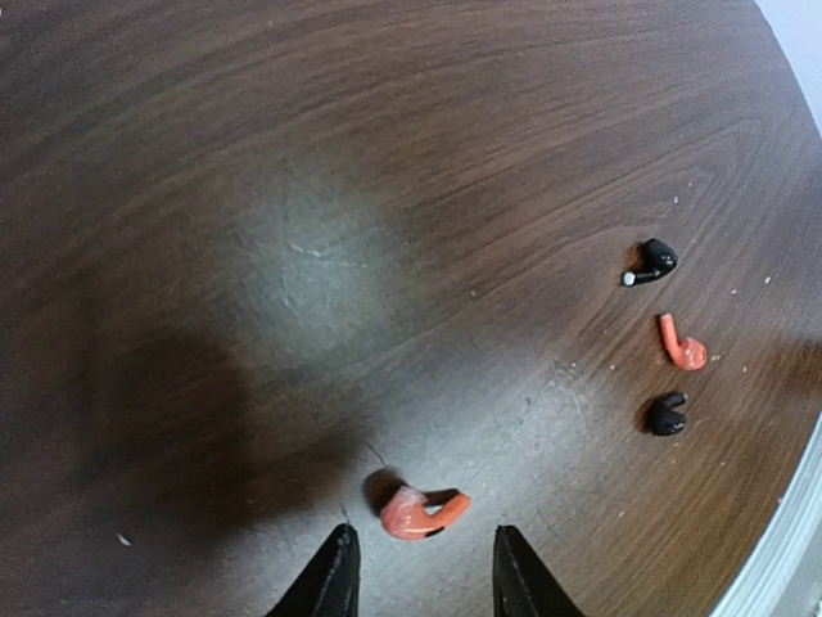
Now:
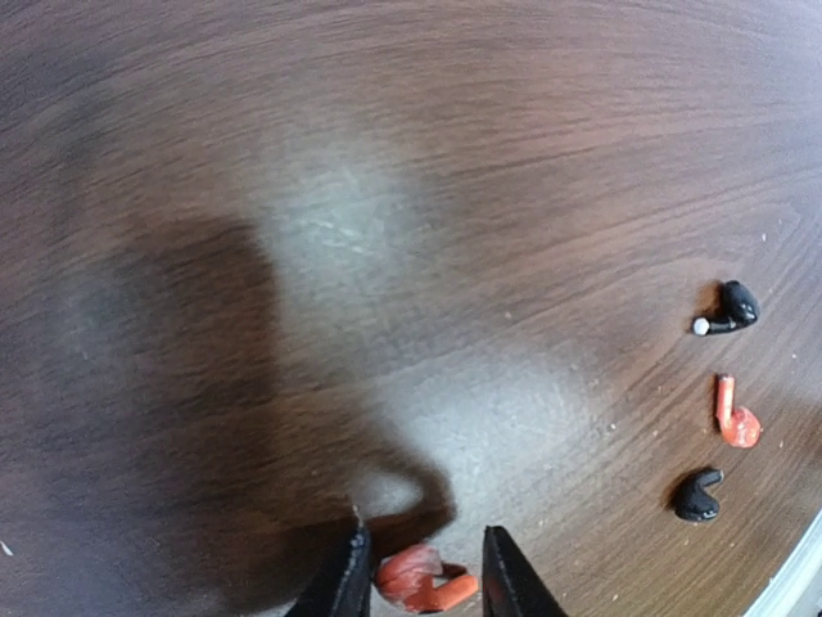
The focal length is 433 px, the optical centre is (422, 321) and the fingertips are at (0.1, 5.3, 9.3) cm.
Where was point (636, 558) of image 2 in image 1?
[629, 476]
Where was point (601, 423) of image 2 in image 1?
[563, 363]
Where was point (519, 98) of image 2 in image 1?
[451, 144]
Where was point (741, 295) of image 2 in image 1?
[659, 249]
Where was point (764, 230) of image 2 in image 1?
[675, 194]
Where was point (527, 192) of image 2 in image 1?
[469, 208]
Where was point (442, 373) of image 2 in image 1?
[435, 339]
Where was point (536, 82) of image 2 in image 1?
[461, 130]
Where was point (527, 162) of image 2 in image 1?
[465, 187]
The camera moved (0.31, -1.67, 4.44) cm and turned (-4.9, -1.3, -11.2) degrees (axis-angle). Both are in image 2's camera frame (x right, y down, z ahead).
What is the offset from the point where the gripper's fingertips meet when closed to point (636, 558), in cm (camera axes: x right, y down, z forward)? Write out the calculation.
In image 1: (629, 476)
Lens distortion: too large to triangulate
Depth by eye ~ 13.5 cm
Right of the camera ~ 8.2 cm
Down from the camera ~ 9.1 cm
Offset = (right, down, depth) - fingertips = (8.2, 9.1, 13.5) - (0.1, 5.3, 9.3) = (8.1, 3.8, 4.2) cm
Is that point where the fingertips would close? no
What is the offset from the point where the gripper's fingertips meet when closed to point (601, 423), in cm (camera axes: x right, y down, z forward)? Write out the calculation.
In image 1: (563, 363)
Lens distortion: noticeable, but triangulation still works here
Corrected for the turn = (563, 363) rotated by (4.9, 1.3, 11.2) degrees = (566, 354)
Shift in y = 354 - 423 = -69 px
Pixels from centre = 354 - 321 = 33 px
Depth = (focal length * move down - pixels from centre * move ahead) / shift = (433 * (-1.67) - 33 * 4.44) / (-69) = (-723.11 - 146.52) / (-69) = -869.63 / (-69) = 12.6 cm
Right of the camera ~ 5.7 cm
Down from the camera ~ 3.2 cm
Offset = (right, down, depth) - fingertips = (5.7, 3.2, 12.6) - (0.1, 5.3, 9.3) = (5.6, -2.1, 3.3) cm
Is that point where the fingertips would close? no
